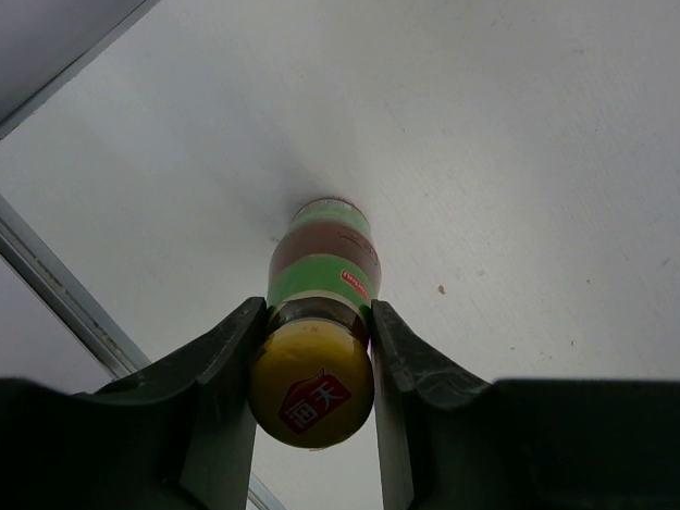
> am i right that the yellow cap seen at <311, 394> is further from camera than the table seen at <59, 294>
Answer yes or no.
no
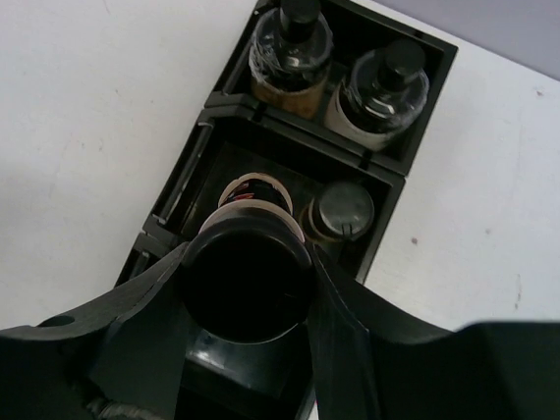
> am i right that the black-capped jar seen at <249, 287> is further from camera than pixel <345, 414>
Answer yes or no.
yes
